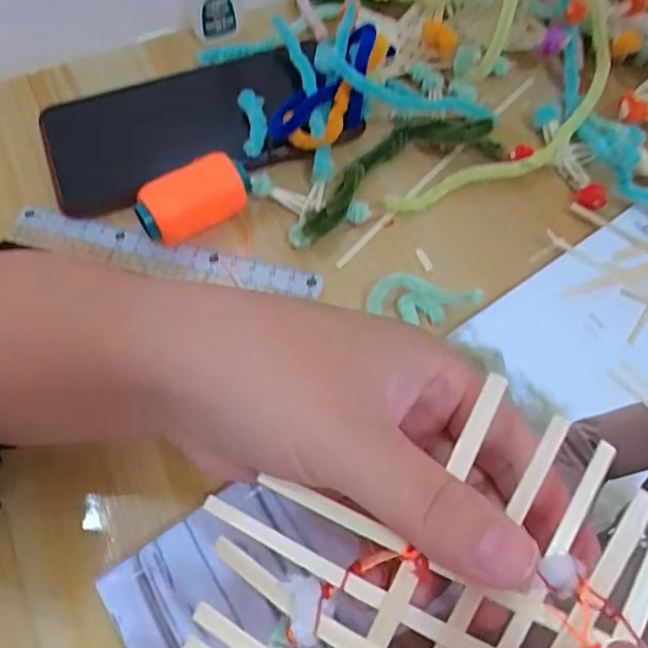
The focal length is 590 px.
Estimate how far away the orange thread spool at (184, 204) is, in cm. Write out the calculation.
Edge pixels: (141, 224), (240, 175)
Real size ≈ 5.4 cm
Size in pixels = √((240 − 141)² + (224 − 175)²) = 110 px
Depth = focal length × real size / size in pixels = 590 × 5.4 / 110 = 29.0 cm
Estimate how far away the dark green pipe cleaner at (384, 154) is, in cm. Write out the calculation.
Edge pixels: (303, 232), (500, 143)
Real size ≈ 11.0 cm
Size in pixels = √((500 − 303)² + (232 − 143)²) = 216 px
Depth = focal length × real size / size in pixels = 590 × 11.0 / 216 = 30.0 cm
